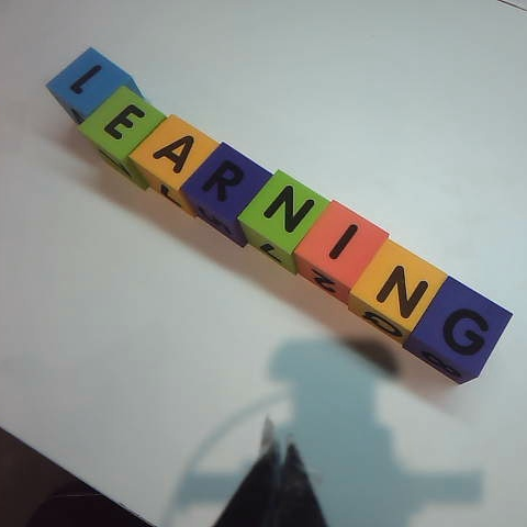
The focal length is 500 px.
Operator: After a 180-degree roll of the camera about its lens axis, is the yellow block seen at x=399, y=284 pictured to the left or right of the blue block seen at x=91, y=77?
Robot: left
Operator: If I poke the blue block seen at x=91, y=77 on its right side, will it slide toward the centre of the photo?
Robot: no
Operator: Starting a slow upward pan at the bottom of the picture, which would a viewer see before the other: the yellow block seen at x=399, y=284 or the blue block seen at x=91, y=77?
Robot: the yellow block
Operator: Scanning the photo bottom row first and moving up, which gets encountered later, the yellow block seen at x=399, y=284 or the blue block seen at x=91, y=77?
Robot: the blue block
